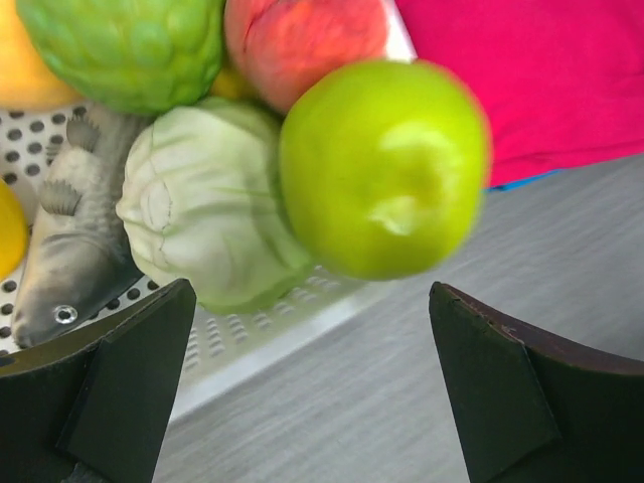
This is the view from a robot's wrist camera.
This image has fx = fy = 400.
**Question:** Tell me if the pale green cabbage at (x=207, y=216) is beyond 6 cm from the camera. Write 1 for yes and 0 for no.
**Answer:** 1

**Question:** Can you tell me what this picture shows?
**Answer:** A gripper's two dark jaws reach over a grey surface toward a white perforated basket holding a fake-looking fish, a pale green cabbage and various fruits, with a bright pinkish-red cloth beside it.

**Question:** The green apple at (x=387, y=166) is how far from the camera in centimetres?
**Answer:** 11.0

